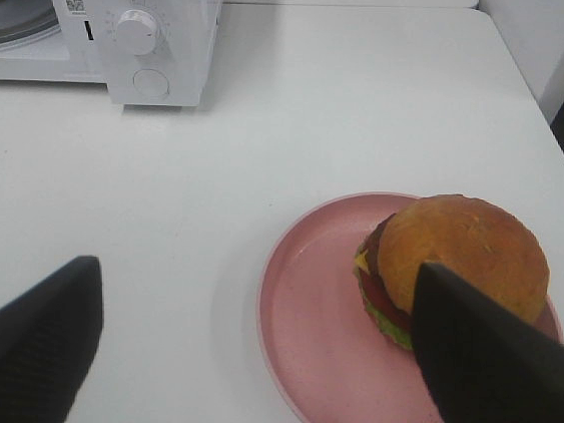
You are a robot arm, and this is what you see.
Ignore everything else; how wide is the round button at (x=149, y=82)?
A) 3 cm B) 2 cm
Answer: A
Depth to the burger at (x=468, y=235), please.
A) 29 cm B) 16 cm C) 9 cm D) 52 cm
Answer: A
